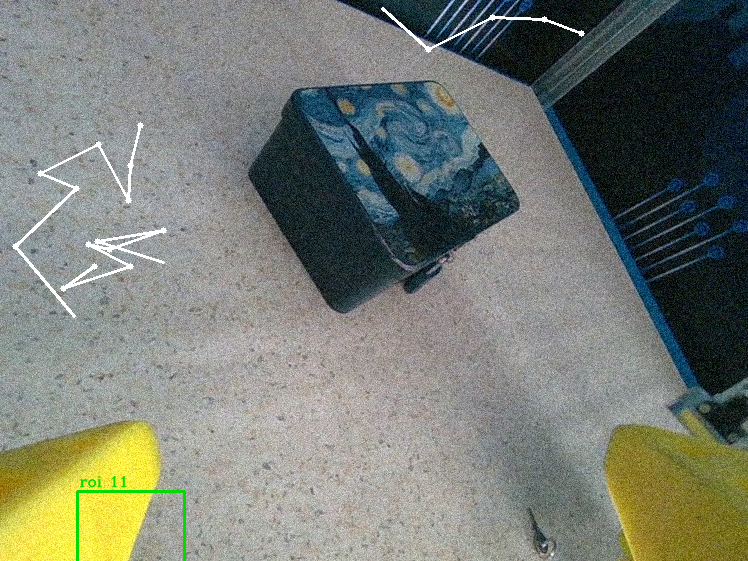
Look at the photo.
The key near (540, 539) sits 30 cm from the gripper's fingertips.
